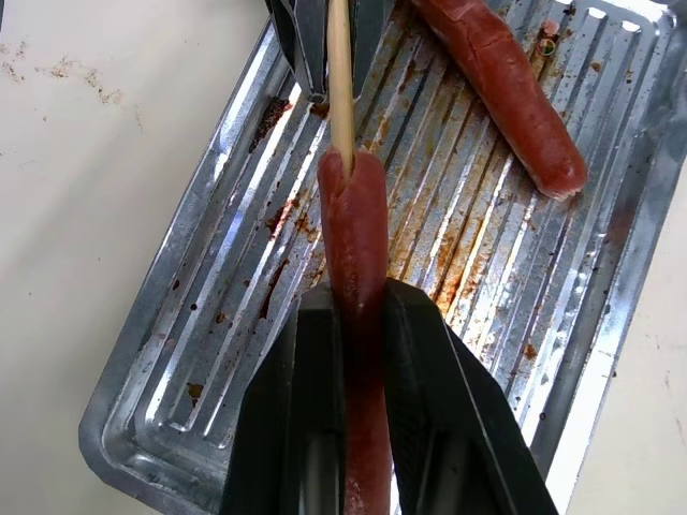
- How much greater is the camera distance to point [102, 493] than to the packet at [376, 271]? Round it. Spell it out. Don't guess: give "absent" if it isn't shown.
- absent
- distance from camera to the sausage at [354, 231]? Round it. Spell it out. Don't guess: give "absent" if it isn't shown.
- Eight centimetres.
